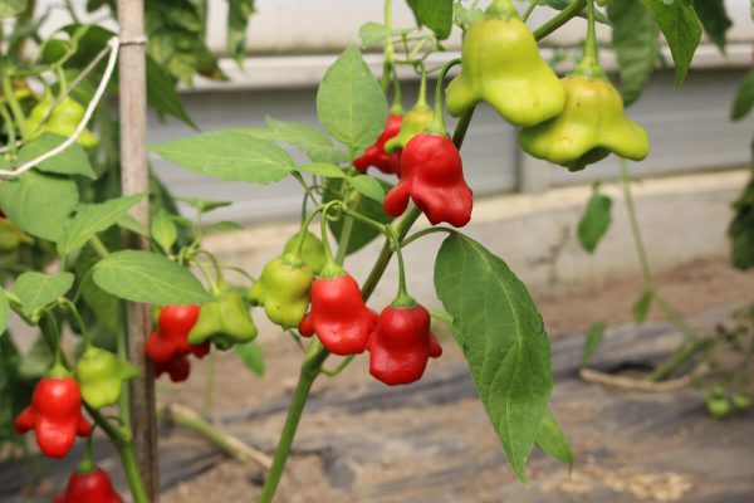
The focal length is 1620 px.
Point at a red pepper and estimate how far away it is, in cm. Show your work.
Position in the image: (432, 181)
Opposite edges: (415, 136), (450, 224)
Span in pixels = sqrt((450 - 415)^2 + (224 - 136)^2) = 95 px
Physical span: about 4.5 cm
Depth = focal length * physical span / span in pixels = 1620 * 4.5 / 95 = 76.7 cm
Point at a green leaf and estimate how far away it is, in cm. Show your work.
Position in the image: (498, 341)
Opposite edges: (463, 235), (525, 477)
Span in pixels = sqrt((525 - 463)^2 + (477 - 235)^2) = 250 px
Physical span: about 11.9 cm
Depth = focal length * physical span / span in pixels = 1620 * 11.9 / 250 = 77.1 cm
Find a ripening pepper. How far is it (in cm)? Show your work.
Position in the image: (587, 127)
Opposite edges: (519, 140), (635, 122)
Span in pixels = sqrt((635 - 519)^2 + (140 - 122)^2) = 117 px
Physical span: about 5.3 cm
Depth = focal length * physical span / span in pixels = 1620 * 5.3 / 117 = 73.4 cm
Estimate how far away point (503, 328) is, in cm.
77.2
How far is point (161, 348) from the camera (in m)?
0.968
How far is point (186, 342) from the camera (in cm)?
96.1
